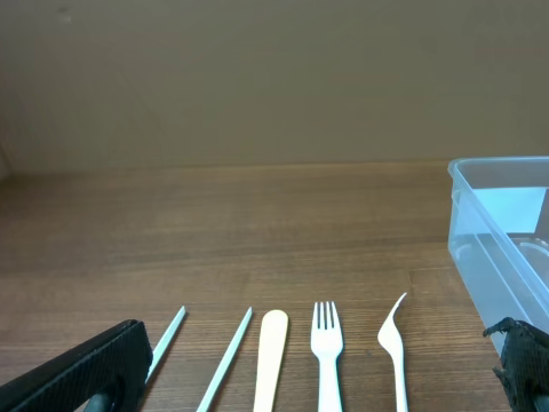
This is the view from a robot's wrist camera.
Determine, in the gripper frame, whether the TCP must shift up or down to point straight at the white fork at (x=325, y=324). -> down
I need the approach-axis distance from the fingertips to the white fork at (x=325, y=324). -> approx. 0.172 m
